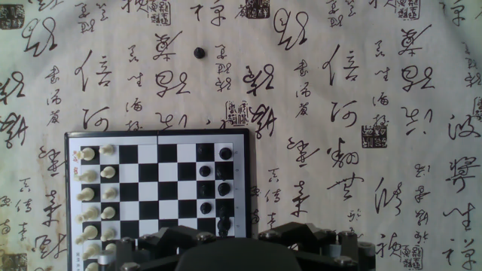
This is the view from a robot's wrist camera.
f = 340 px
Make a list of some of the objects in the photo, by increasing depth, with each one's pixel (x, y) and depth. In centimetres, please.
1. white chess piece: [86, 194], 39.7 cm
2. white chess piece: [91, 213], 40.0 cm
3. white chess piece: [87, 153], 40.1 cm
4. white chess piece: [92, 250], 40.2 cm
5. white chess piece: [90, 232], 40.3 cm
6. white chess piece: [89, 175], 40.3 cm
7. white chess piece: [109, 172], 40.3 cm
8. white chess piece: [108, 150], 40.3 cm
9. white chess piece: [109, 212], 40.5 cm
10. white chess piece: [110, 193], 40.5 cm
11. white chess piece: [109, 234], 40.6 cm
12. black chess piece: [224, 188], 40.8 cm
13. black chess piece: [205, 208], 40.9 cm
14. black chess piece: [225, 153], 41.0 cm
15. black chess piece: [205, 171], 41.1 cm
16. black chess piece: [221, 172], 41.1 cm
17. black and white chessboard: [153, 180], 41.3 cm
18. black chess piece: [199, 53], 42.4 cm

